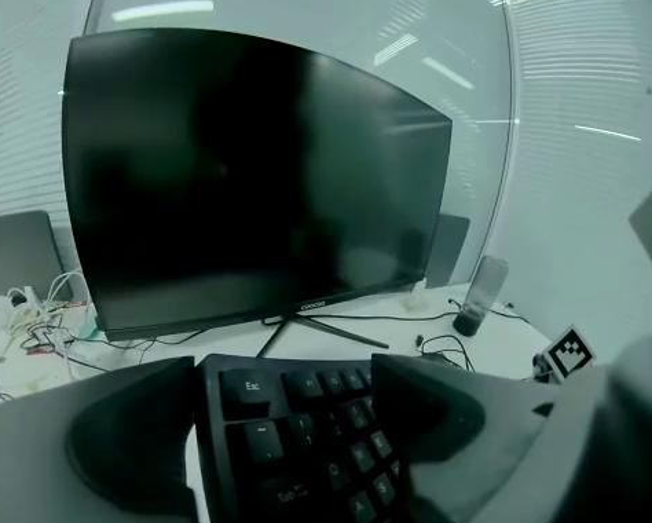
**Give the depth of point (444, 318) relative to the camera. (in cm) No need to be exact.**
Roughly 54cm.

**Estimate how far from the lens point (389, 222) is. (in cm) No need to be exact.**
It's about 36cm away.

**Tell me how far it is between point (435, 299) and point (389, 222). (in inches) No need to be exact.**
~15in

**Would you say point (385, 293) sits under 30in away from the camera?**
Yes.

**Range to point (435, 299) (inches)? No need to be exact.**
Roughly 24in.

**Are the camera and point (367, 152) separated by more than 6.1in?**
Yes.

